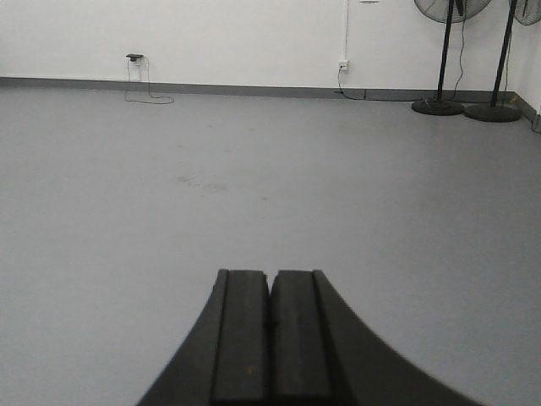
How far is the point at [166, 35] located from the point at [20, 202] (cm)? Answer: 243 centimeters.
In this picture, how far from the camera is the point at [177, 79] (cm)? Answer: 420 centimeters.
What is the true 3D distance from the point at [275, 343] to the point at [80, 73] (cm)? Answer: 494 centimeters.
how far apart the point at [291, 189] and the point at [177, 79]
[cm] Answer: 251 centimeters.
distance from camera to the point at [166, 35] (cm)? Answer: 403 centimeters.
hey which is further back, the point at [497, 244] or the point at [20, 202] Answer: The point at [20, 202].
